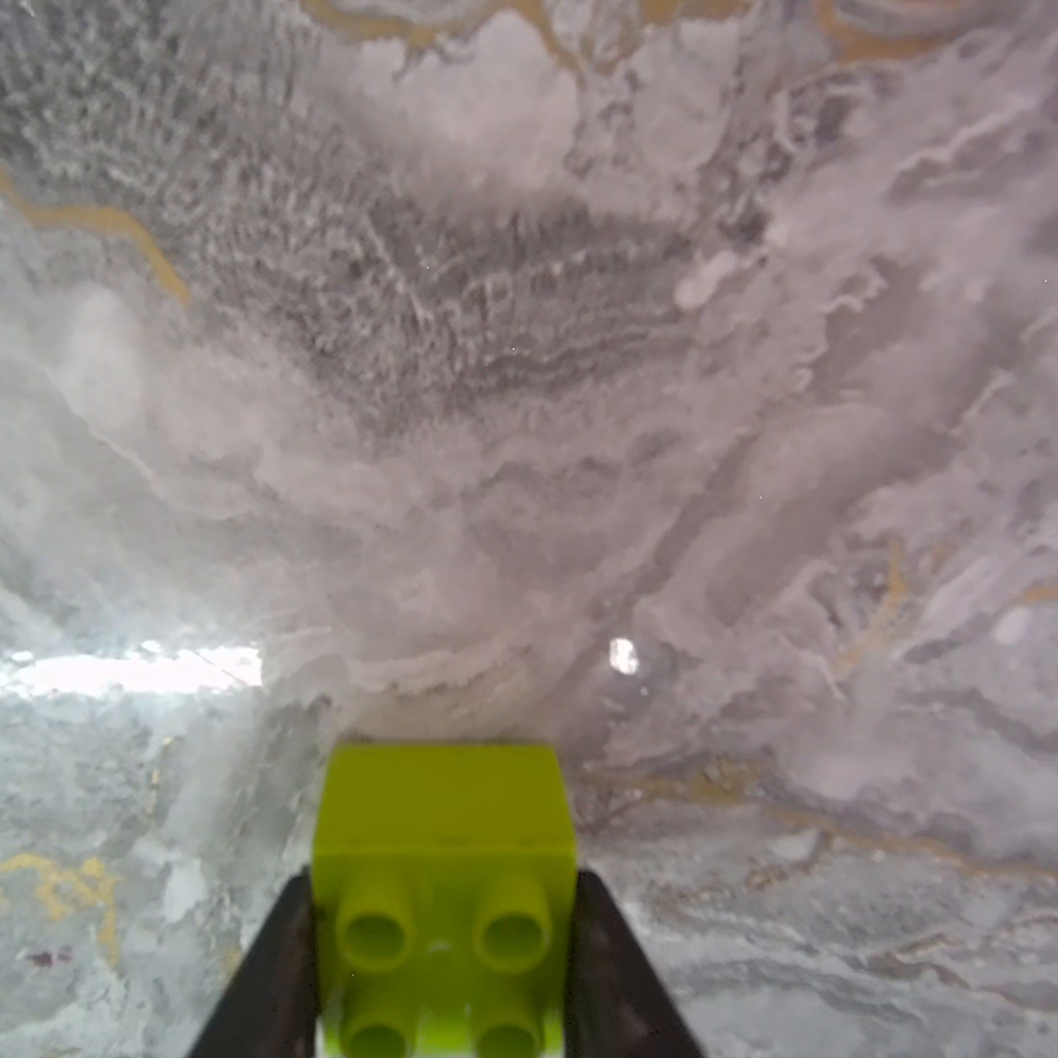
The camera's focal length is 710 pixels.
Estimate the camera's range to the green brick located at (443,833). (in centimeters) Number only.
9
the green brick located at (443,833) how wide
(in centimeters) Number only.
3
